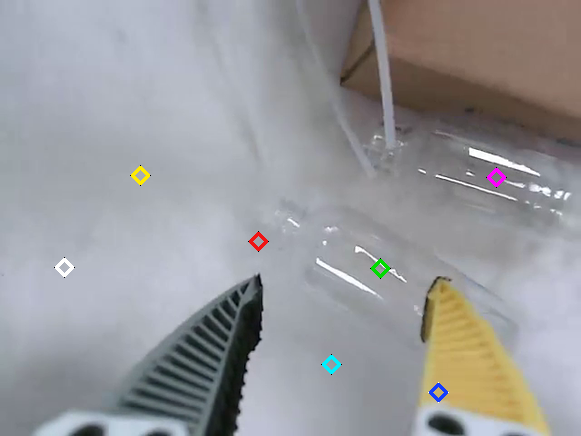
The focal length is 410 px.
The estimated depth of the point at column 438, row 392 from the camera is 3 inches.
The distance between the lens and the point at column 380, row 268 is 8 inches.
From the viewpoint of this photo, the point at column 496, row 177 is 8 inches away.
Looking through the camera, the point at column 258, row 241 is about 7 inches away.
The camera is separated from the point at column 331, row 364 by 8 inches.
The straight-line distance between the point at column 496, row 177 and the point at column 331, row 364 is 5 inches.
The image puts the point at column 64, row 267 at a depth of 7 inches.
